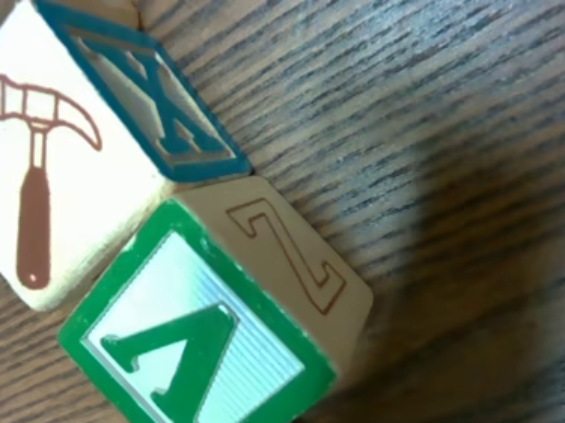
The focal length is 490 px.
Edge to edge, how wide is the block seen at x=208, y=333?
A: 3 cm
B: 6 cm
C: 4 cm
D: 2 cm
C: 4 cm
